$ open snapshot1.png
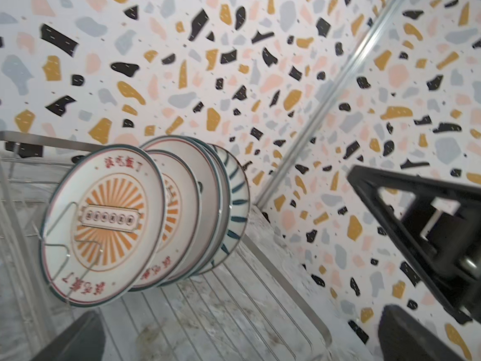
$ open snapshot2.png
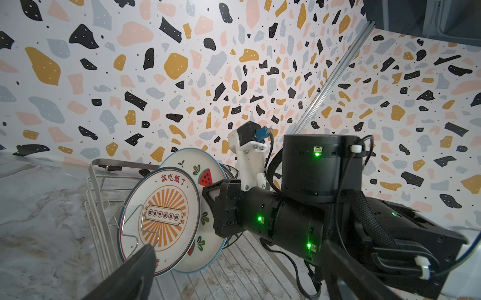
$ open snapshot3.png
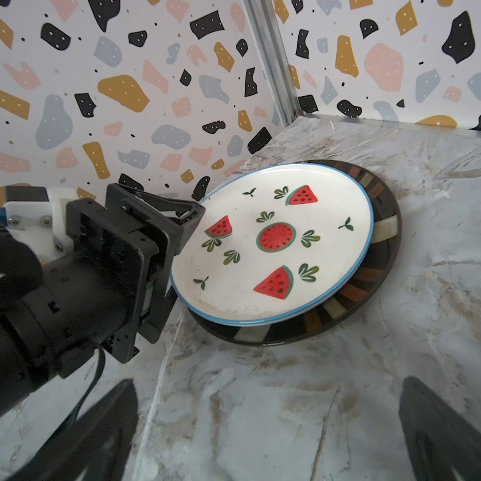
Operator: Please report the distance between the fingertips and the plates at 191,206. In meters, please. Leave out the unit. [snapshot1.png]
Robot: 0.282
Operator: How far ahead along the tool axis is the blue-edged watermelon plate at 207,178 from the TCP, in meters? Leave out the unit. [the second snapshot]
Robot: 0.206
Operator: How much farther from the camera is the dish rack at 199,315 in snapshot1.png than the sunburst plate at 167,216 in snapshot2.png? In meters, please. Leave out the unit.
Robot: 0.116
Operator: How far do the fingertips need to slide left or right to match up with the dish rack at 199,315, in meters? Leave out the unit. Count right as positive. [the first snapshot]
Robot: -0.059
